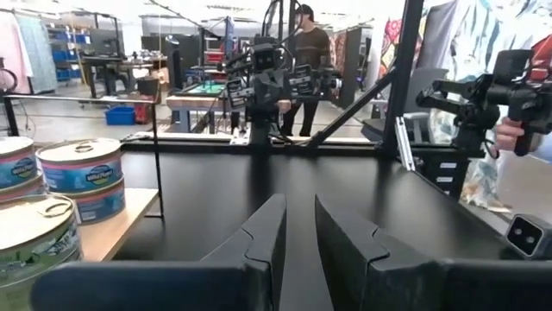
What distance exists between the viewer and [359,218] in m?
0.082

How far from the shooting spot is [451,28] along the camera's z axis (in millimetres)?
2801

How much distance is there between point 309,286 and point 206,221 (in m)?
0.194

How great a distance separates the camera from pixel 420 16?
2.187ft

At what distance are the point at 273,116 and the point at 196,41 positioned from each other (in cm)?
301.1

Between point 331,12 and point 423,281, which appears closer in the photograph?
point 423,281

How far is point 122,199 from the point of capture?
36.8cm

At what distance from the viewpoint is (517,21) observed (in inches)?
79.57

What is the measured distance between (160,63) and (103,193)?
172.90 inches

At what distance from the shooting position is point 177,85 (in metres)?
2.575

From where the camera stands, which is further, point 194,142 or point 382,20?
point 382,20

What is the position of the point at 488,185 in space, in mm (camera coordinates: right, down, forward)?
(1653, 208, 2169)

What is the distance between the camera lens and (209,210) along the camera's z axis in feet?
1.529

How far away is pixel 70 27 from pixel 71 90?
0.917 m

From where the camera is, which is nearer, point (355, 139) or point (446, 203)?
point (446, 203)

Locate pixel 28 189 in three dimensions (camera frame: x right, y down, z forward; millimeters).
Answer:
(-312, 39, 346)

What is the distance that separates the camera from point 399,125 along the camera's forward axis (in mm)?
736

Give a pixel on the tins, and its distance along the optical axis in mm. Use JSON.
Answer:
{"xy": [82, 164], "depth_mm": 319}
